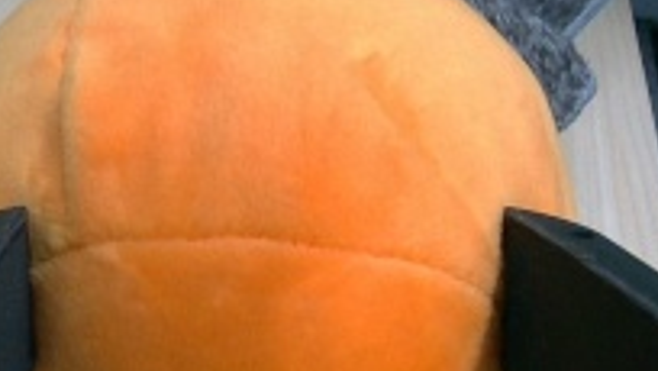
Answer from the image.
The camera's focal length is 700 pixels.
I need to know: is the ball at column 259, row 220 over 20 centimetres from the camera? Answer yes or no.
no
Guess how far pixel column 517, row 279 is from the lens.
9.1 centimetres
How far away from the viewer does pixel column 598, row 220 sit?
23.8 centimetres
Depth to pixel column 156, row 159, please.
8.3 centimetres
